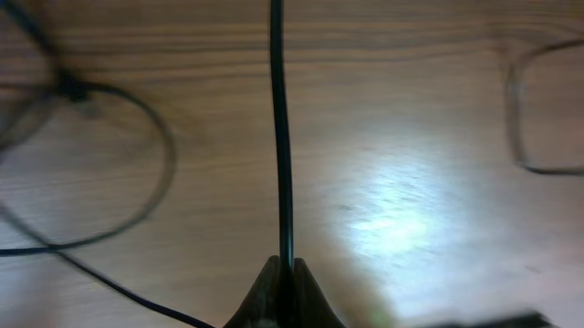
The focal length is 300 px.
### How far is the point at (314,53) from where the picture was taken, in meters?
0.222

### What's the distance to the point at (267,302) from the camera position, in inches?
2.5

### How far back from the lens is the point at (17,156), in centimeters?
21.6

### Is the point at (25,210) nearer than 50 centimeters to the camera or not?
Yes.

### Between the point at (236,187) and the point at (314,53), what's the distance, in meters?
0.123

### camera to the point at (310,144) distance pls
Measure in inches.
9.7

